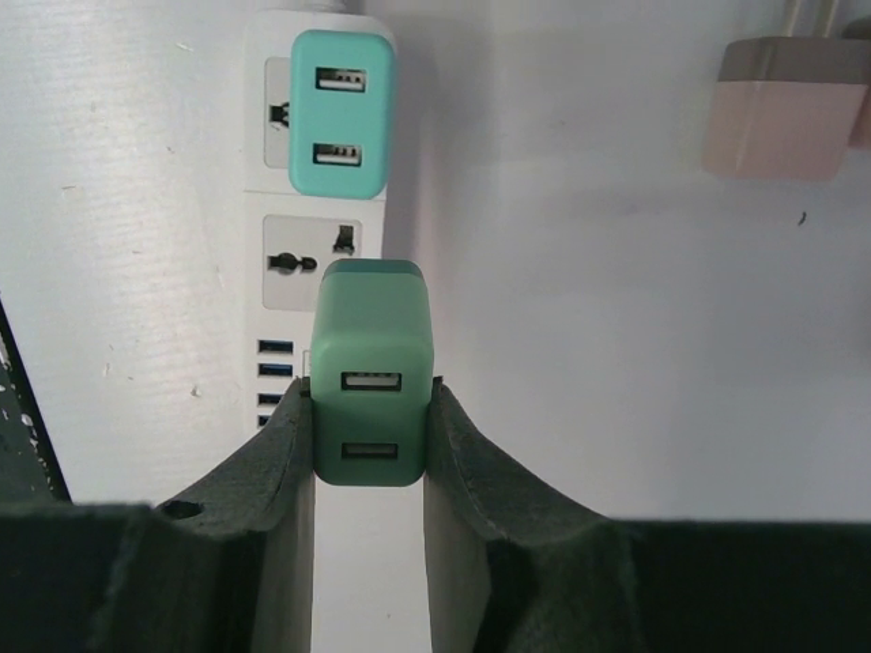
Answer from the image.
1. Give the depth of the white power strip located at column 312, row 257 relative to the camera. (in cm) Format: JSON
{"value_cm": 19.6}
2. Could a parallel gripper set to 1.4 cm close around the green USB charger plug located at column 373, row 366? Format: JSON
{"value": false}
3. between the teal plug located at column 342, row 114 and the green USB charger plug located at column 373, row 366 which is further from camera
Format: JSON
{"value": "teal plug"}
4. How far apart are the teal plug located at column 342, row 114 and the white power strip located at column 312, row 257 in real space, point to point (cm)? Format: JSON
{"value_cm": 5.1}
